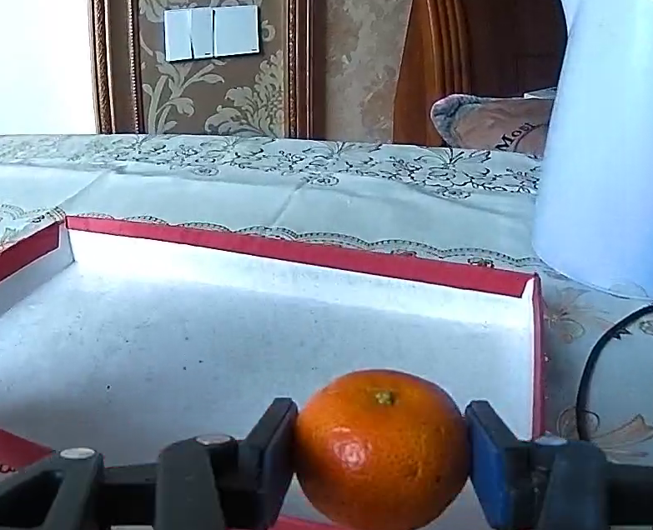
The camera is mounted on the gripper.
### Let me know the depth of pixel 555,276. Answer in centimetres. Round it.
41 centimetres.

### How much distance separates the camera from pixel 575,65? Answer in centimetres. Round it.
38 centimetres.

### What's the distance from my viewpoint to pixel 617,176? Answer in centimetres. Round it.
37 centimetres.

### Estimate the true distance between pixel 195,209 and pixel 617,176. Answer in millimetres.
332 millimetres.

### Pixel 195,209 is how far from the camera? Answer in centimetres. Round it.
51 centimetres.

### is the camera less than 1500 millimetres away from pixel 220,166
Yes.

